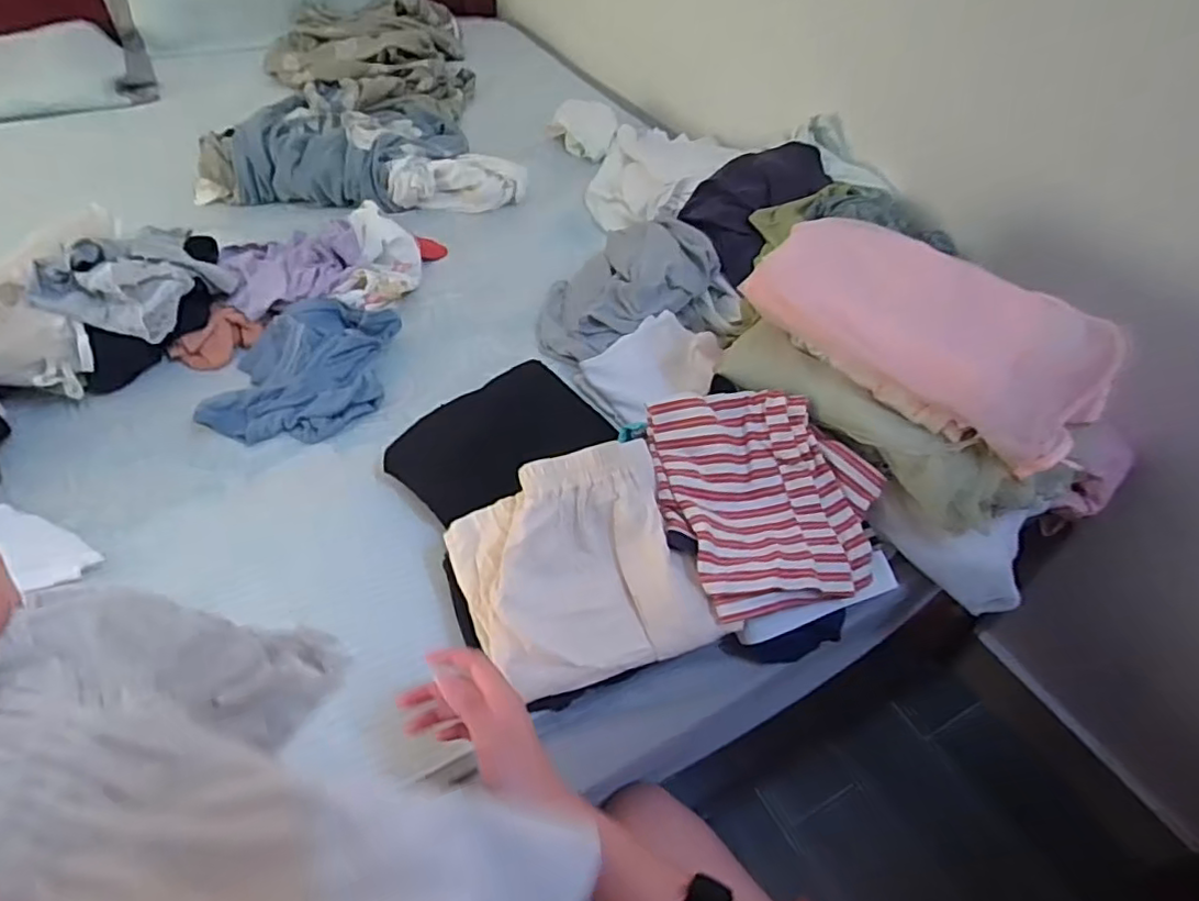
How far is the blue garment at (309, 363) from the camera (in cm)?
81.8
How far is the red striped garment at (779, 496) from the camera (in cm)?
62.0
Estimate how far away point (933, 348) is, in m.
0.568
